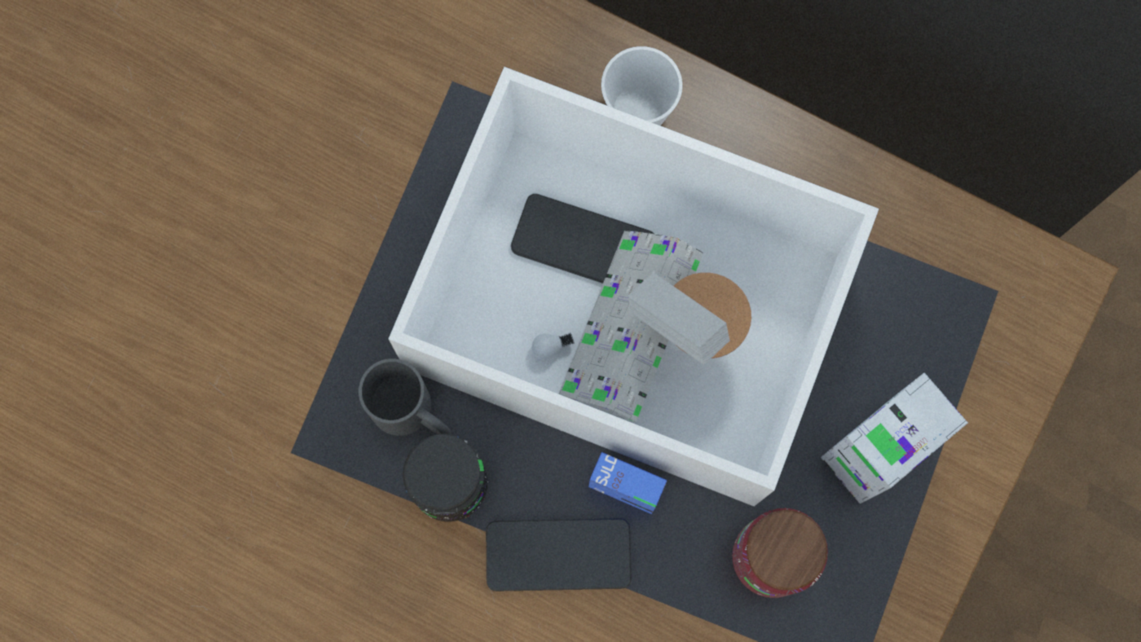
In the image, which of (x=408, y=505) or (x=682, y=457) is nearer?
(x=682, y=457)

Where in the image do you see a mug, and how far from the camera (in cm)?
(398, 398), 178.5 cm

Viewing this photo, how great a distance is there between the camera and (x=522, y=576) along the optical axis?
1744 mm

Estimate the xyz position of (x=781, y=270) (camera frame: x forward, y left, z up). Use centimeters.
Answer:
(181.7, -22.9, 5.5)

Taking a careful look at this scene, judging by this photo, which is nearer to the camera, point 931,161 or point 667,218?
point 667,218

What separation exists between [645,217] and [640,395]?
22.2 cm

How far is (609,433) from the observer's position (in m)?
1.662

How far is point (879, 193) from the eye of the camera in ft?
6.031

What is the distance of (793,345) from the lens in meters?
1.800

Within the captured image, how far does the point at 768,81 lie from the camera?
2.387 m

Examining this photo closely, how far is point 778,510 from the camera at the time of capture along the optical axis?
1663mm

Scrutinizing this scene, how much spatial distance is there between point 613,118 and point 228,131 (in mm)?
455

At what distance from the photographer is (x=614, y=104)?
6.078 feet

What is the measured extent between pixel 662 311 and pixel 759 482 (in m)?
0.194

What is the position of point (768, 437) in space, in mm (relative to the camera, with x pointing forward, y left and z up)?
(1780, -211, -124)

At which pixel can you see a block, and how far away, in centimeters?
(679, 318), 164.4 centimeters

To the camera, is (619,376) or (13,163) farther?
(13,163)

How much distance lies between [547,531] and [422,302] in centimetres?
28.0

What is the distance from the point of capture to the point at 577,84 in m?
1.861
